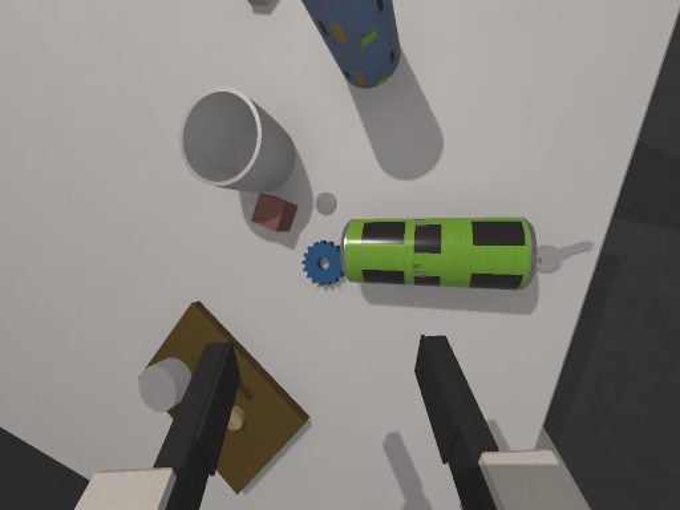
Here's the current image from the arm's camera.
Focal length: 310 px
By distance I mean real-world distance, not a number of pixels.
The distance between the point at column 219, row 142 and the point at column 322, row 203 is 11.1 cm.
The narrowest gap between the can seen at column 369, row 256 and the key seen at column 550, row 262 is 1.0 cm.
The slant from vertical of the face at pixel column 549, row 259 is 89°.
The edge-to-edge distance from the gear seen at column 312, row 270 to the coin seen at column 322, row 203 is 2.5 cm.
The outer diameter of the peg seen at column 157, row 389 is 4.9 cm.
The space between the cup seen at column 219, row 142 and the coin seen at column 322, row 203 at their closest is 3.5 cm.
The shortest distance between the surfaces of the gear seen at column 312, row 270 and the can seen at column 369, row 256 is 0.8 cm.
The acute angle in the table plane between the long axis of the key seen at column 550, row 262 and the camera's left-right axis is 30°.
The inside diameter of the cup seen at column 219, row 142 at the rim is 6.9 cm.
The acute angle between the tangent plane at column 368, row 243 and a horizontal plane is 15°.
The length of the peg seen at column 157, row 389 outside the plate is 2.3 cm.
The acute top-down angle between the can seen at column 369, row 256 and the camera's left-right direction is 0°.
